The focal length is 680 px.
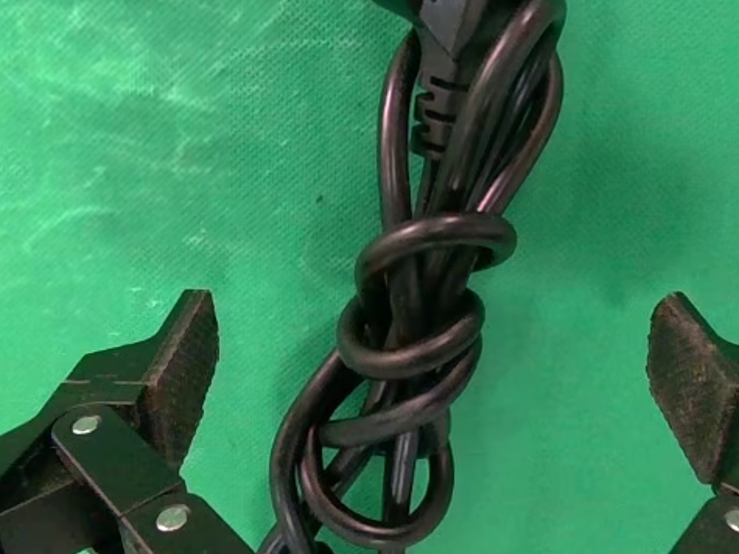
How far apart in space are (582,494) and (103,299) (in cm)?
15.9

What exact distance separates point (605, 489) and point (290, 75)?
159 millimetres

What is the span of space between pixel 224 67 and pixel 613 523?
0.183m

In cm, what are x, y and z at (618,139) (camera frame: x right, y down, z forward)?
(6.7, -3.7, 18.0)

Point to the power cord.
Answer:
(423, 349)

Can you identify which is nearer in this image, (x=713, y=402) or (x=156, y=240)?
(x=713, y=402)

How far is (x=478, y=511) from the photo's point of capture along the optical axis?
21.7 centimetres

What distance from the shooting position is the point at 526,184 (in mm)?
183

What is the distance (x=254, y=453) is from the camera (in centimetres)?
21.0

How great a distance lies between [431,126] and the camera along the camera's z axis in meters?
0.142

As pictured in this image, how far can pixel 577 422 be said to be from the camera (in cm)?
20.7

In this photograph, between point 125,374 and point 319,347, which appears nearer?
point 125,374

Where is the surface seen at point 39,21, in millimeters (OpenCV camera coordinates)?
(-82, -64, 171)

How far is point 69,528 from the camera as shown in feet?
0.343

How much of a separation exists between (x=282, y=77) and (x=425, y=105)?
0.050 metres

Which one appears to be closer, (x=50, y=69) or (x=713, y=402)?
(x=713, y=402)

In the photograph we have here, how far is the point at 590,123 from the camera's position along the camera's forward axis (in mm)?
178

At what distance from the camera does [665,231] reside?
0.615 ft
